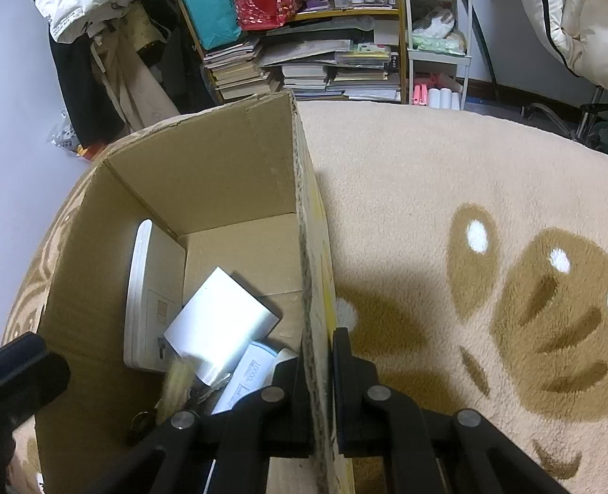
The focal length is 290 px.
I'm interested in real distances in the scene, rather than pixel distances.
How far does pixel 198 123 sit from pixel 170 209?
0.086 metres

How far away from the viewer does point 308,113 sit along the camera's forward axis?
0.337m

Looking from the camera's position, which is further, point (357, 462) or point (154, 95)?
point (154, 95)

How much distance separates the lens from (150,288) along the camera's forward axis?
0.596 ft

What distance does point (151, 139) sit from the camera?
16.1cm

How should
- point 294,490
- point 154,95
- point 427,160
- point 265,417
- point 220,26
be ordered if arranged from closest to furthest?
point 265,417
point 294,490
point 427,160
point 220,26
point 154,95

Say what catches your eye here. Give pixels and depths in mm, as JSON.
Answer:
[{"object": "white bottle", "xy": [249, 376], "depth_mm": 152}, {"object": "cluttered bookshelf", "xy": [315, 44], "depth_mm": 811}, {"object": "white cart", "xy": [437, 44], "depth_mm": 648}, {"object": "white box", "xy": [220, 327], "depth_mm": 170}]

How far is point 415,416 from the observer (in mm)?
65

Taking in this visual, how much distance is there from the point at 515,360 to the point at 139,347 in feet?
0.799

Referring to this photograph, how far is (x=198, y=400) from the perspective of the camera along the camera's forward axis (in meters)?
0.157

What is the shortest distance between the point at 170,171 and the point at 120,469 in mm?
184

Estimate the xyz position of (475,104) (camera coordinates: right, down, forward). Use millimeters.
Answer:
(699, -608, 952)

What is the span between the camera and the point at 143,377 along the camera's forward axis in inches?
6.68

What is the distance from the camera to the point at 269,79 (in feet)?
3.008

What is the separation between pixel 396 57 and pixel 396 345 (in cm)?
96.0

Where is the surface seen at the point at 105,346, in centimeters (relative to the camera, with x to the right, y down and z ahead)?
(-12.8, 6.1, 14.7)

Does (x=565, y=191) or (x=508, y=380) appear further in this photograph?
(x=565, y=191)

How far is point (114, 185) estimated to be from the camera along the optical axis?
0.587ft
